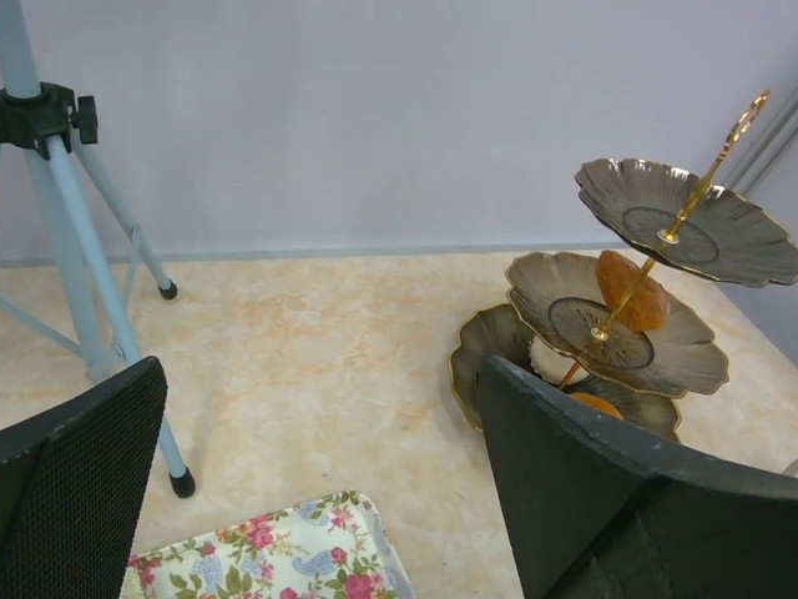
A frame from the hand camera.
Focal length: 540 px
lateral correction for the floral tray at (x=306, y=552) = left
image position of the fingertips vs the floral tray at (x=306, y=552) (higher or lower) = higher
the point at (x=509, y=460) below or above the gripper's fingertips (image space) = below
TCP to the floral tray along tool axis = 5 cm
